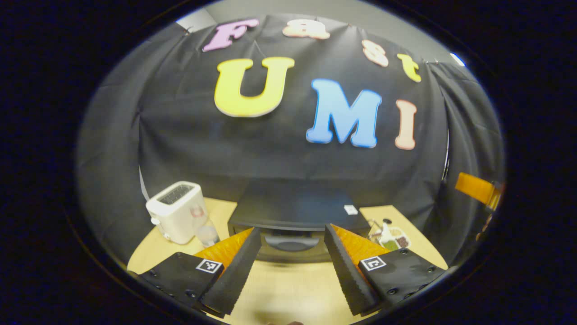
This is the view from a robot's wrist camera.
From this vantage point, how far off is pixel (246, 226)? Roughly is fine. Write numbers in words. twenty-six centimetres
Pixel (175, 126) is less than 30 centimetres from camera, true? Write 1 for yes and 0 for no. 0
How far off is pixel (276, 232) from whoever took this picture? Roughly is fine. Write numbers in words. twenty-six centimetres
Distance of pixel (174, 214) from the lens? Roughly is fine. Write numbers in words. twenty-eight centimetres
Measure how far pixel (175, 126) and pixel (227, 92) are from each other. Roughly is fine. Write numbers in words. thirty-three centimetres
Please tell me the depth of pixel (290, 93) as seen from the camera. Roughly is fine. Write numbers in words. fifty-three centimetres
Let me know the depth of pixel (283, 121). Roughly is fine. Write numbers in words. fifty-eight centimetres
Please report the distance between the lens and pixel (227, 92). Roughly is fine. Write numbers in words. fifty centimetres
